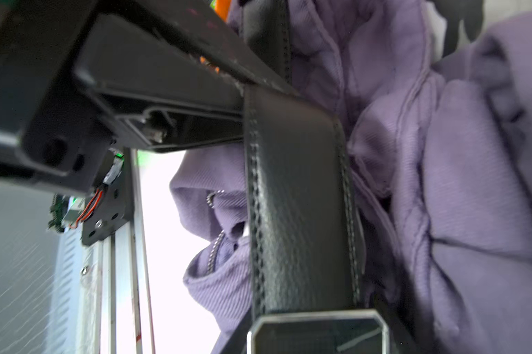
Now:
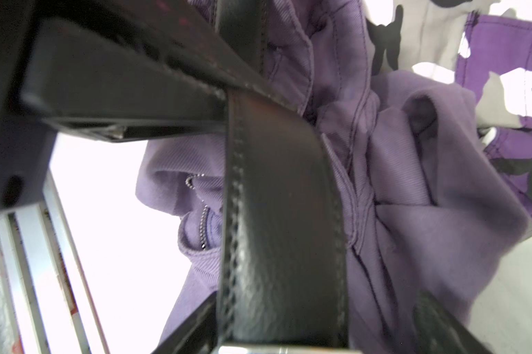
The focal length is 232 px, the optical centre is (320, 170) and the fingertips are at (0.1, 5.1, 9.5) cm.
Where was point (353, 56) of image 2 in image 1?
[404, 34]
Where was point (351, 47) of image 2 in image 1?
[401, 24]
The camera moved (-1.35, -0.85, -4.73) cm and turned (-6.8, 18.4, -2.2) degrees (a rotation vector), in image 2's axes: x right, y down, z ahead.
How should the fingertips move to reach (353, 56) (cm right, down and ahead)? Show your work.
Same point in image 1: (404, 34)
Lens distortion: small
Corrected for the turn = (404, 34) rotated by (6.8, -18.4, 2.2) degrees = (335, 7)
Shift in y = 7 - 56 = -49 px
Pixels from centre = 7 - 170 = -163 px
Depth = (focal length · move down - pixels from centre · move ahead) / shift = (232 · (-0.85) - (-163) · (-4.73)) / (-49) = (-197.2 - 770.99) / (-49) = -968.19 / (-49) = 19.8 cm
Right of the camera ≈ 2.8 cm
Down from the camera ≈ -9.1 cm
From the fingertips = (right, down, depth) - fingertips = (2.8, -9.1, 19.8) - (0.1, 5.1, 9.5) = (2.7, -14.2, 10.3) cm
Is that point where the fingertips would close? no
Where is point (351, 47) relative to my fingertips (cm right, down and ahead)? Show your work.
Same point in image 1: (401, 24)
Lens distortion: small
Corrected for the turn = (401, 24) rotated by (6.8, -18.4, 2.2) degrees = (333, -5)
Shift in y = -5 - 47 = -52 px
Pixels from centre = -5 - 170 = -175 px
Depth = (focal length · move down - pixels from centre · move ahead) / shift = (232 · (-0.85) - (-175) · (-4.73)) / (-52) = (-197.2 - 827.75) / (-52) = -1024.95 / (-52) = 19.7 cm
Right of the camera ≈ 2.6 cm
Down from the camera ≈ -9.7 cm
From the fingertips = (right, down, depth) - fingertips = (2.6, -9.7, 19.7) - (0.1, 5.1, 9.5) = (2.5, -14.8, 10.2) cm
Is that point where the fingertips would close? no
